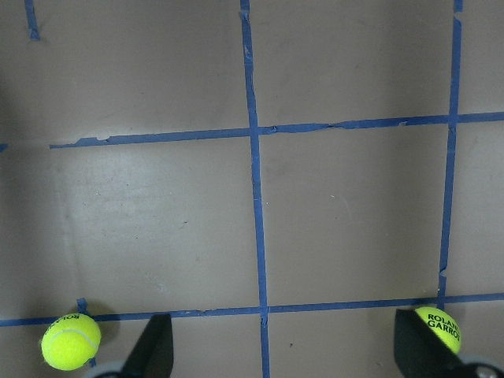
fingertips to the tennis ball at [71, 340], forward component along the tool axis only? 0.267 meters
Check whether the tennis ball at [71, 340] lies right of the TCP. nope
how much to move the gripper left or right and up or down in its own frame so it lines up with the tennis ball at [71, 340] left: 0.234 meters, down: 0.151 meters
